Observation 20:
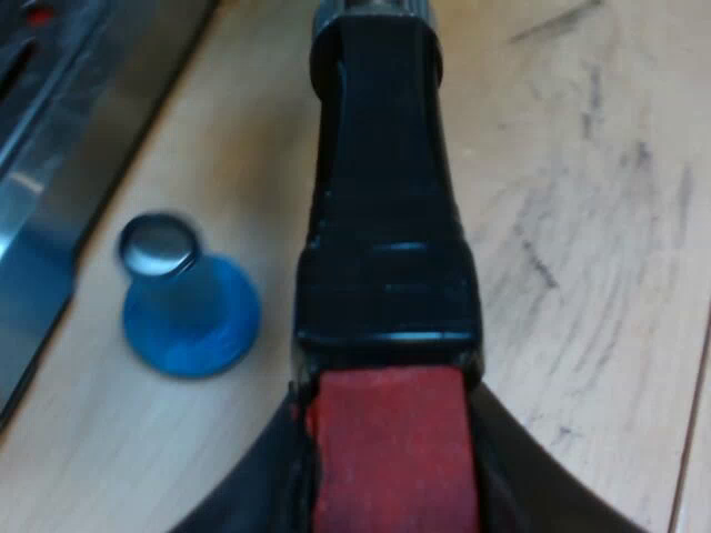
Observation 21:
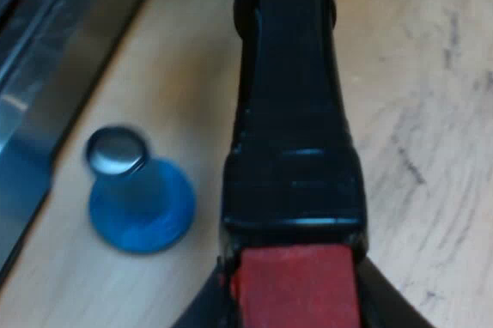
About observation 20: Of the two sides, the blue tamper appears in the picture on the left.
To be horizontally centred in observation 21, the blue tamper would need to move right.
